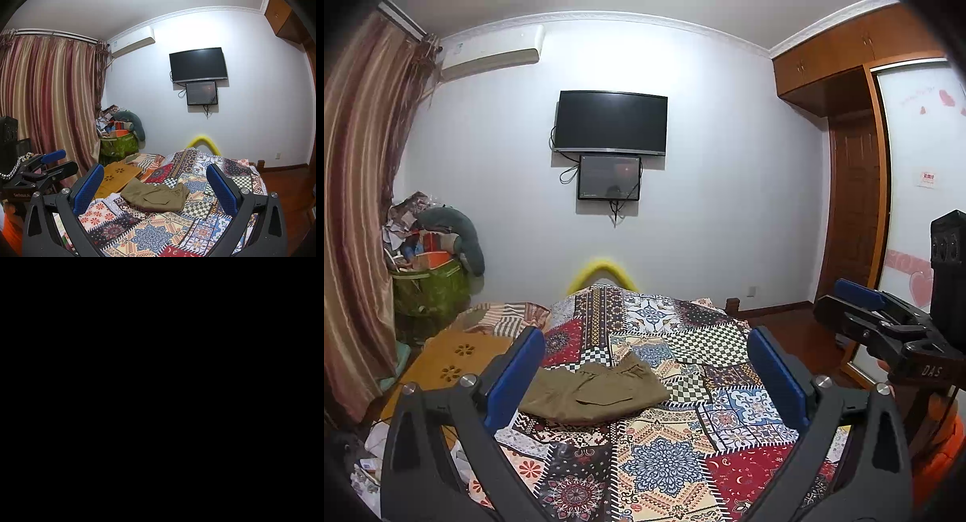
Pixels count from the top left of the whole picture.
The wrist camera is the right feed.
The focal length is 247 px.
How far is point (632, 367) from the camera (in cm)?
53.5
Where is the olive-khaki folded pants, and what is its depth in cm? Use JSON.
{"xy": [592, 391], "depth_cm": 46.1}
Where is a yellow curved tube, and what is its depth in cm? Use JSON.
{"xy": [603, 265], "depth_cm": 164.9}
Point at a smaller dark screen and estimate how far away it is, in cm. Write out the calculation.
Pixel: (609, 177)
Endpoints: (577, 178), (640, 180)
Size in the image = √((640 − 577)² + (180 − 178)²) = 63 px
True size ≈ 39.6 cm
Distance from the camera = focal length × true size / size in the image = 247 × 39.6 / 63 = 155.3 cm
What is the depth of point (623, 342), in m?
0.727
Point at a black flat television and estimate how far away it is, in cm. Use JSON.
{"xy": [610, 122], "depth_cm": 139.0}
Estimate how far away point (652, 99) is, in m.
1.404
